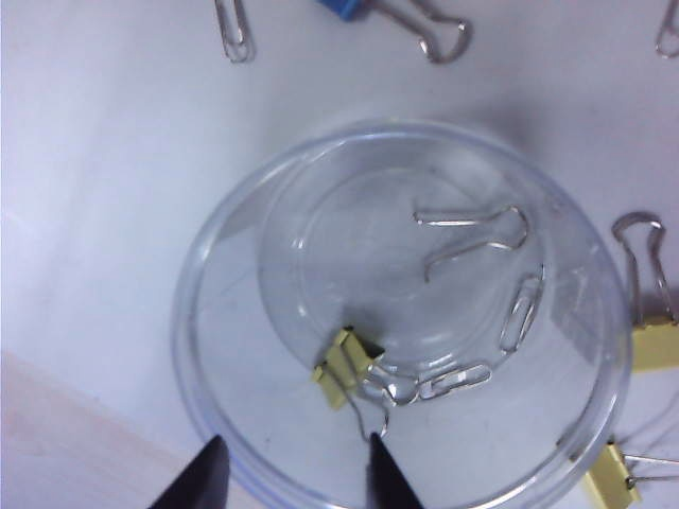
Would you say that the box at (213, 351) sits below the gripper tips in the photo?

No

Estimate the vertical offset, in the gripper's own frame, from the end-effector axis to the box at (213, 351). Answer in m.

Down: 0.046 meters

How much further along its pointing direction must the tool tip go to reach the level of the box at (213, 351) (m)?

0.074 meters

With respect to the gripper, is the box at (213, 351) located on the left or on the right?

Left

